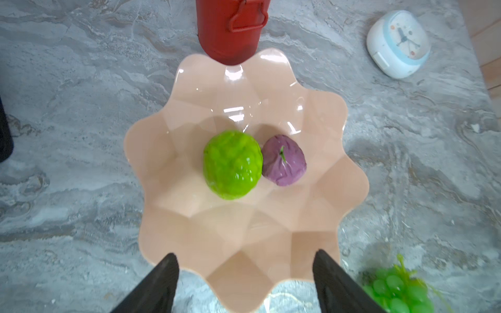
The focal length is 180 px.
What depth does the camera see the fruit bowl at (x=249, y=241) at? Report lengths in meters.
about 0.209 m
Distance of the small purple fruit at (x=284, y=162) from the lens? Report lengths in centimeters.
about 19.3 cm
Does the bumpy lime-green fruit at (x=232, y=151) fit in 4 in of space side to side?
yes
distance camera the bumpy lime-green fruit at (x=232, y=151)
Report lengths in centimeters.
about 16.8 cm
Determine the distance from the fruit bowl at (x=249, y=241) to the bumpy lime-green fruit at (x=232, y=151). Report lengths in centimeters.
about 10.8 cm
